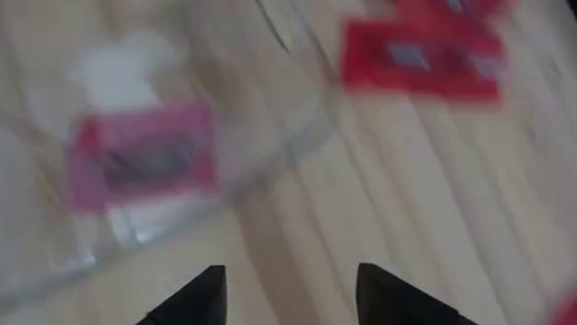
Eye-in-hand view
How wide does the hand have to open to take the red packet seen at <141, 150>? -> 0.065 meters
If I'm looking through this camera, how far away is the red packet seen at <141, 150>? -> 0.285 meters
How long would the red packet seen at <141, 150> be if I held it up to a ruler? -> 0.105 meters
